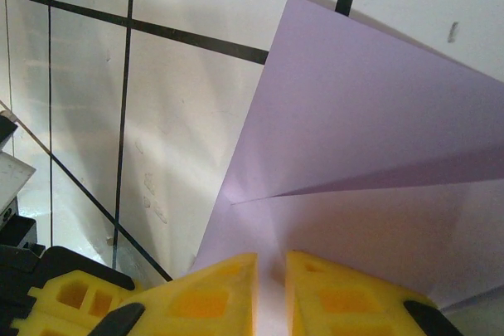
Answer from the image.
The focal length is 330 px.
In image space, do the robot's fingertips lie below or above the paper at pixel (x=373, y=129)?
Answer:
below
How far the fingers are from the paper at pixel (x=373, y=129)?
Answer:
4.9 cm
